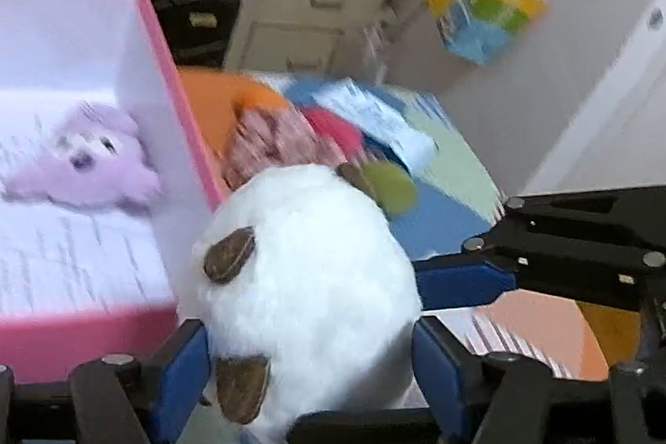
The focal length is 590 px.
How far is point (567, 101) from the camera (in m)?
0.960
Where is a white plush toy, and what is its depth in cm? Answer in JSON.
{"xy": [307, 294], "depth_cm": 13.9}
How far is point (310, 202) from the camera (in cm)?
15.0
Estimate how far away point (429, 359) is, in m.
0.129
